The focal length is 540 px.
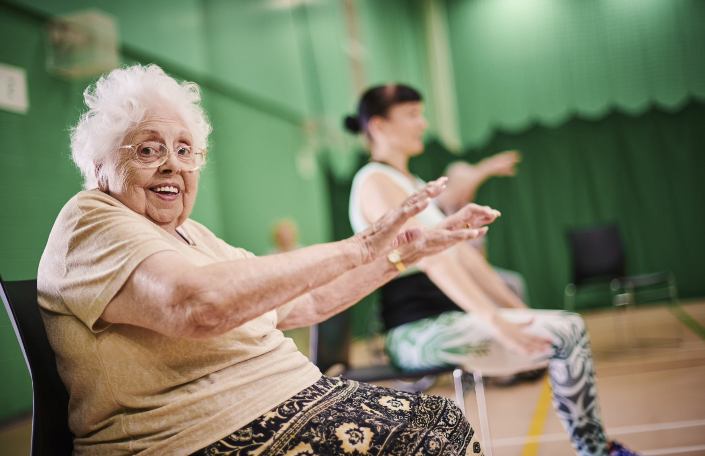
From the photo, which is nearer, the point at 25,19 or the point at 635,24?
the point at 25,19

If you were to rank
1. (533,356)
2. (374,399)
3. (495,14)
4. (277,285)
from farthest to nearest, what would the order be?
1. (495,14)
2. (533,356)
3. (374,399)
4. (277,285)

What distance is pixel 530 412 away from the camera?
2.87 metres

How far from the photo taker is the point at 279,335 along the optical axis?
4.04 ft

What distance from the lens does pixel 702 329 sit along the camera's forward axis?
452cm

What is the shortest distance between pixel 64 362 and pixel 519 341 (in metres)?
1.26

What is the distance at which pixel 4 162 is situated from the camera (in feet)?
9.59

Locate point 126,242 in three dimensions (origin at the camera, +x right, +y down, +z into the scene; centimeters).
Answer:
(-39, 3, 95)

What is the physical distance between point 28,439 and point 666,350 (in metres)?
4.07

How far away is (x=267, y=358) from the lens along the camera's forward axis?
1.13 m

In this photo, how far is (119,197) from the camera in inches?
43.9

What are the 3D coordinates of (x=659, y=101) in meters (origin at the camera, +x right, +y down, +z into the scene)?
(3.24, -1.34, 5.73)

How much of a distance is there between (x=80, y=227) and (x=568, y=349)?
4.62 ft

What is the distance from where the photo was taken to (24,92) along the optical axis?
299cm

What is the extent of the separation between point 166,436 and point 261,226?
184 inches

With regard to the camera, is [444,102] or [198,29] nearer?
[198,29]

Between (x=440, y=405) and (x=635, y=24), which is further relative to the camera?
(x=635, y=24)

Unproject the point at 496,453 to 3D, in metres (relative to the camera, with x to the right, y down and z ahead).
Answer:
(0.61, 0.95, 2.29)

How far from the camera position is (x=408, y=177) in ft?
6.98

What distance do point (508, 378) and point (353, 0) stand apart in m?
4.48

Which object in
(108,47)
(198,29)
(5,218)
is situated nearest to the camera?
(5,218)

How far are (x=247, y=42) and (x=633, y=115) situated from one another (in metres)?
4.46

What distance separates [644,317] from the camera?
18.4 ft
